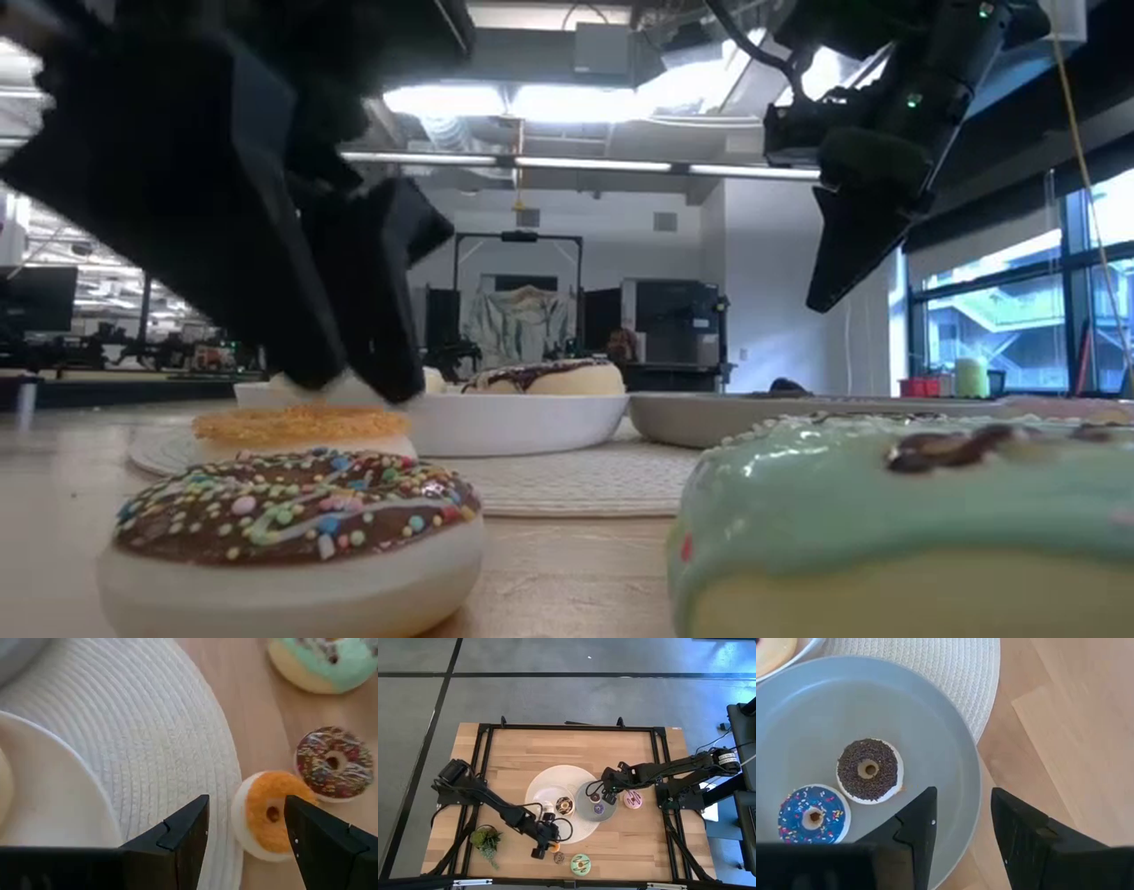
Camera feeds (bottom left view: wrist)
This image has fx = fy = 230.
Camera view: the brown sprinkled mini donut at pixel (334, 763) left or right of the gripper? right
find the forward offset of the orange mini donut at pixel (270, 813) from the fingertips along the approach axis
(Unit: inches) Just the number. 0.2
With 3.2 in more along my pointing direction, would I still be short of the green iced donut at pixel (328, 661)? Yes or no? No
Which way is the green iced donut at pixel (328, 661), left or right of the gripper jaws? right
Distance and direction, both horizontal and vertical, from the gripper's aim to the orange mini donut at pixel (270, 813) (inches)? right 0.6, down 0.3
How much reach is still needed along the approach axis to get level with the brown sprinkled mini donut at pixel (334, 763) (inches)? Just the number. 1.2
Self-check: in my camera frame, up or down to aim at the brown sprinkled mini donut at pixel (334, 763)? up
